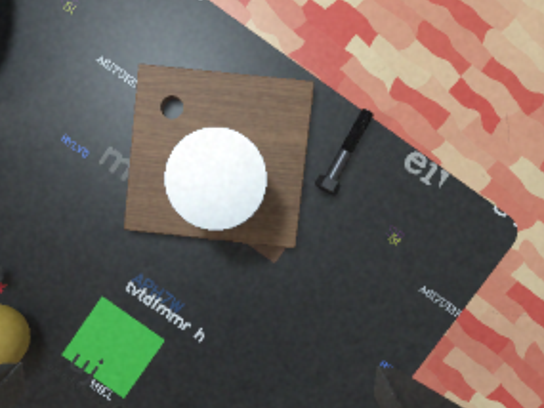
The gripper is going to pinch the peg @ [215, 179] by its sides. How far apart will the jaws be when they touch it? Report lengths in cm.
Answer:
Roughly 5 cm
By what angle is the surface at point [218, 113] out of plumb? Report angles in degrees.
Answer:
Roughly 90°
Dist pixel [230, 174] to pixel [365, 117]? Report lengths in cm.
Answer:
Roughly 10 cm
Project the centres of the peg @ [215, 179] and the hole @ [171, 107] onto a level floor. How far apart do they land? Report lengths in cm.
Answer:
Roughly 5 cm
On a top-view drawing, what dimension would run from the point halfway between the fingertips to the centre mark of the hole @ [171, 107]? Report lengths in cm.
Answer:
Roughly 12 cm
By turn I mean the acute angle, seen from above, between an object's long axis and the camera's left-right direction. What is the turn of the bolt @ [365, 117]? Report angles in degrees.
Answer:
Roughly 62°
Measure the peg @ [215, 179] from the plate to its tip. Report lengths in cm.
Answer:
Roughly 5 cm
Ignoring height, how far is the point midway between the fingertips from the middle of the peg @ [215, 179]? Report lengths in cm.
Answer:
Roughly 7 cm
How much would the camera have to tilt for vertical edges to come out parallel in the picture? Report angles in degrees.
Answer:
Roughly 88°
